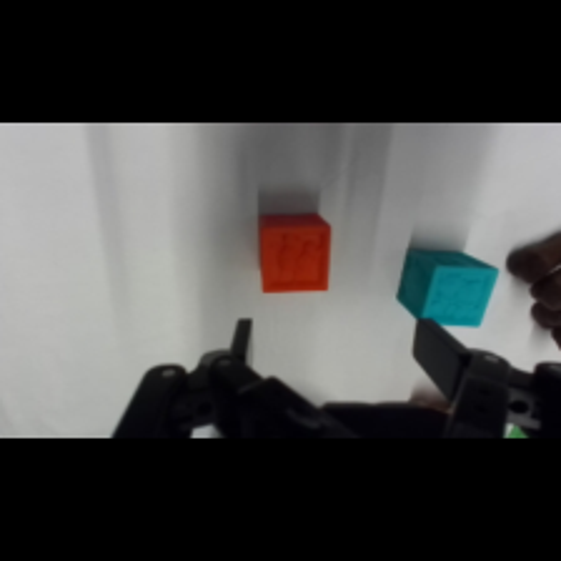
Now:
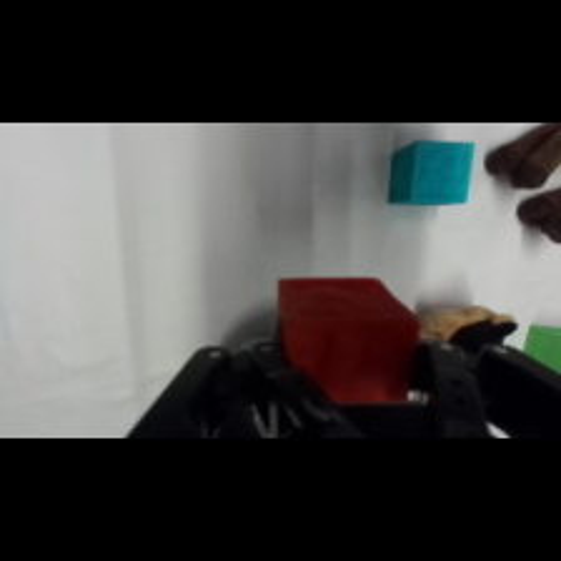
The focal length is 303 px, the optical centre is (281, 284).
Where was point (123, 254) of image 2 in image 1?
[115, 342]
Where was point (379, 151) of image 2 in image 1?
[393, 247]
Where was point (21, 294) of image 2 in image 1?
[11, 376]
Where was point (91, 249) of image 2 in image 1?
[80, 336]
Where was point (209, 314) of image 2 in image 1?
hidden
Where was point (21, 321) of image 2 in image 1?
[14, 399]
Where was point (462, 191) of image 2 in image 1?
[477, 315]
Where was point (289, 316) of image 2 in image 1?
moved
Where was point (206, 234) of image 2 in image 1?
[202, 324]
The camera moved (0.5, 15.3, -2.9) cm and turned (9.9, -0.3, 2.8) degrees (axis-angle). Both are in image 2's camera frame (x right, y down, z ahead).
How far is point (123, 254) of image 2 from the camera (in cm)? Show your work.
In image 1: (115, 342)
Lens distortion: small
With the camera's turn undone = (115, 342) rotated by (-9.9, 0.3, -2.8) degrees = (113, 407)
Parallax in y = 407 − 254 = 153 px
Pixels from centre = 407 − 284 = 123 px
Depth = (focal length × move down − pixels from centre × move ahead) ÷ parallax = (303 × 15.3 − 123 × (-2.9)) ÷ 153 = (4635.9 − (-356.7)) ÷ 153 = 4992.6 ÷ 153 = 32.6 cm
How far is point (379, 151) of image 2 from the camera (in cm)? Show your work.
In image 1: (393, 247)
Lens distortion: small
With the camera's turn undone = (393, 247) rotated by (-9.9, 0.3, -2.8) degrees = (393, 294)
Parallax in y = 294 − 151 = 143 px
Pixels from centre = 294 − 284 = 10 px
Depth = (focal length × move down − pixels from centre × move ahead) ÷ parallax = (303 × 15.3 − 10 × (-2.9)) ÷ 143 = (4635.9 − (-29)) ÷ 143 = 4664.9 ÷ 143 = 32.6 cm
